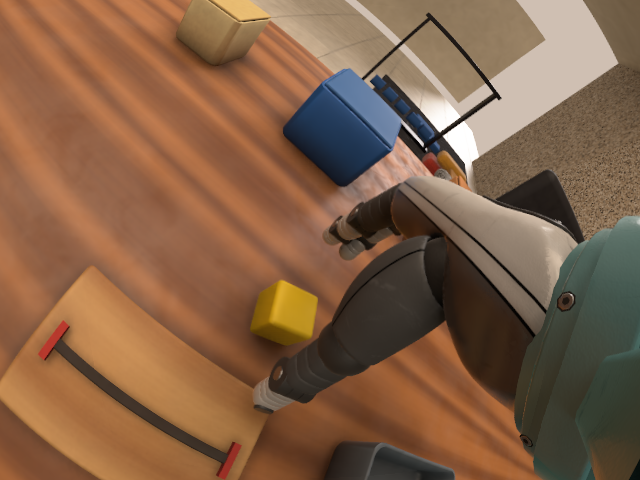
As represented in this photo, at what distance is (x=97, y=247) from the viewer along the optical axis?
0.14 m

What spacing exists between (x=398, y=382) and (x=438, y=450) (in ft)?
0.32

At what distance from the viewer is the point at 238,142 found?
0.25 metres

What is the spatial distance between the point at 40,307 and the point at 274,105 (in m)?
0.28

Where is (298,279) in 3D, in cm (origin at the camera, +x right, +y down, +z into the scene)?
(-1.6, 3.0, 22.5)

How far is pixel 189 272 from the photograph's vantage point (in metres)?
0.17

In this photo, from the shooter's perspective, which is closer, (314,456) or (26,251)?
(26,251)

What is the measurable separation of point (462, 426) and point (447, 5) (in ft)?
26.21

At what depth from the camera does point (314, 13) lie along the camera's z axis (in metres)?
3.00

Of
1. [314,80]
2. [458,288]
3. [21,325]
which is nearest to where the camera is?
[458,288]

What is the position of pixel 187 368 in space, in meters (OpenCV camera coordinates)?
(-0.069, 0.067, 0.137)

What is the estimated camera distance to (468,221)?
0.08 metres

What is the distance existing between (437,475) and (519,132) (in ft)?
15.32

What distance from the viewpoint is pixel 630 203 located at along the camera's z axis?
1479 millimetres

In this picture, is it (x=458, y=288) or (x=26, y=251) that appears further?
(x=26, y=251)

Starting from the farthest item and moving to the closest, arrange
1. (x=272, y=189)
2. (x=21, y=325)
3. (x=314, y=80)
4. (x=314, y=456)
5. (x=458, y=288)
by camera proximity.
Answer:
(x=314, y=80), (x=272, y=189), (x=314, y=456), (x=21, y=325), (x=458, y=288)

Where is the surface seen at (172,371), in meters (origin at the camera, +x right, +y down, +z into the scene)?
(-0.075, 0.067, 0.132)

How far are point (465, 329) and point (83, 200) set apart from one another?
7.90 inches

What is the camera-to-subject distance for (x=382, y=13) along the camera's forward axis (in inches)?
228.63

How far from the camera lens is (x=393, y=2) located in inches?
217.61

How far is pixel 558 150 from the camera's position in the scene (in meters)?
2.60

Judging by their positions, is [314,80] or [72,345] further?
[314,80]

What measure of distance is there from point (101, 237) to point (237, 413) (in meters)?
0.13
